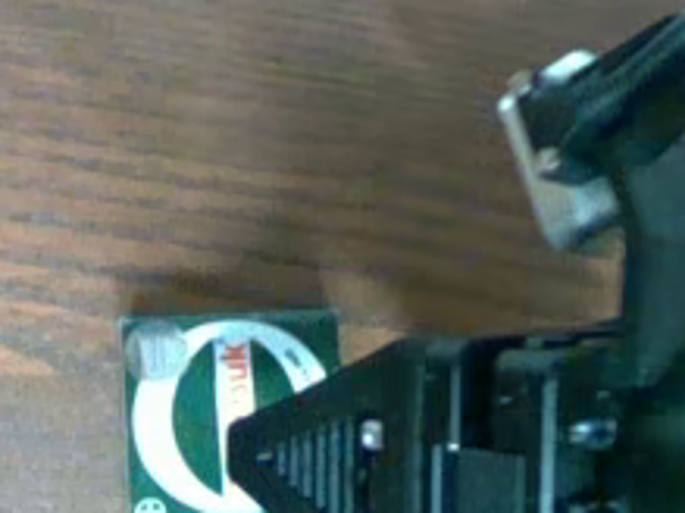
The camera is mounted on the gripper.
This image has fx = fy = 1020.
Prompt: Is pixel 276,508 nearer to the camera than pixel 570,492, or the other way round?
Response: pixel 570,492

Prompt: Camera distance of pixel 14,442? Report lengths in mm.
Response: 322

Prompt: Give the depth of pixel 461,39 relative to the camera. Report lengths in mm.
Response: 370

Prompt: How far off is pixel 276,508 from pixel 226,157? Report lengths in mm.
Response: 140

Prompt: Give the depth of pixel 380,182 relative to the camera. Report lengths in mm.
Response: 354

